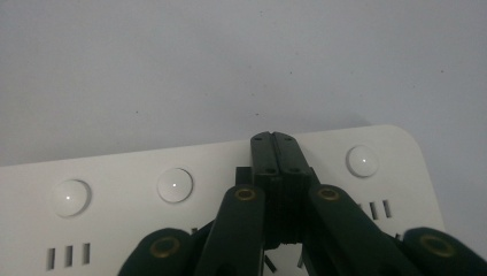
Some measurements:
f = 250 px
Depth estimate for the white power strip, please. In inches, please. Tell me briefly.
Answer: From where the picture was taken, the white power strip is about 3.9 inches away.
